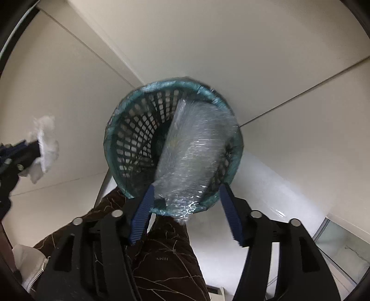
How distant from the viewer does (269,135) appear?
11.00 inches

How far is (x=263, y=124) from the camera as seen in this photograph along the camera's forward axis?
25.1 centimetres

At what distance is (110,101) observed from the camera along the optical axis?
424 millimetres

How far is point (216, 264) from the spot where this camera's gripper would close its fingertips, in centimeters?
89.7

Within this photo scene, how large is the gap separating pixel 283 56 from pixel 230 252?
3.111 ft

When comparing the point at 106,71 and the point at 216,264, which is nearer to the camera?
the point at 106,71

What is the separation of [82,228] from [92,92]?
1.340 ft

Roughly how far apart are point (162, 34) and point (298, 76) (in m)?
0.180

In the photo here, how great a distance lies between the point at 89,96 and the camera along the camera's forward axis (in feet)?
1.053

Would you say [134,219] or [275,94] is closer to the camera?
[134,219]

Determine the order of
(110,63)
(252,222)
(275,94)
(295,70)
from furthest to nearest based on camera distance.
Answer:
(110,63), (275,94), (295,70), (252,222)

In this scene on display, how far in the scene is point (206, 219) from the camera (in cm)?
79.0

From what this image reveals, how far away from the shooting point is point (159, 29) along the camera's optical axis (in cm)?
14.2

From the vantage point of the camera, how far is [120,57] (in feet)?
1.065

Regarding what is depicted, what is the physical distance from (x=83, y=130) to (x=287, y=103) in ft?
1.716

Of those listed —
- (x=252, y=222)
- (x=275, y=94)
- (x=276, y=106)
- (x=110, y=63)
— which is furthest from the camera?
(x=110, y=63)

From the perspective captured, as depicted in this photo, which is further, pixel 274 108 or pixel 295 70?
pixel 274 108

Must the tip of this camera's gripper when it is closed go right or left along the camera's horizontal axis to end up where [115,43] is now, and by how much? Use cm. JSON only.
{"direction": "left", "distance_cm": 17.7}

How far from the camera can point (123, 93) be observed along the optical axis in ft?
1.529

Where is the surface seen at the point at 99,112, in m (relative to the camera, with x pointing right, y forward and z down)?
(-0.301, 0.404, -0.132)

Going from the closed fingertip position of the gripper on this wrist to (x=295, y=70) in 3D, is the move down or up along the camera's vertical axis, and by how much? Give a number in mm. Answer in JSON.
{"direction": "up", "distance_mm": 113}

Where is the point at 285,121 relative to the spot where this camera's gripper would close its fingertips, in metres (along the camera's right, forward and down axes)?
(0.152, 0.056, -0.084)

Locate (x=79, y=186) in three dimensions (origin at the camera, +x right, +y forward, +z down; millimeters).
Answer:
(-465, 469, 148)

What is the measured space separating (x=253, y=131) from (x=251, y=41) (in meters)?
0.260

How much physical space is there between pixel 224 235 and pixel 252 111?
78.2 cm

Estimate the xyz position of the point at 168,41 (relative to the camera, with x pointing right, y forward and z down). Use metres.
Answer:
(-0.031, 0.165, -0.163)

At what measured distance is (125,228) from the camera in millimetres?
66
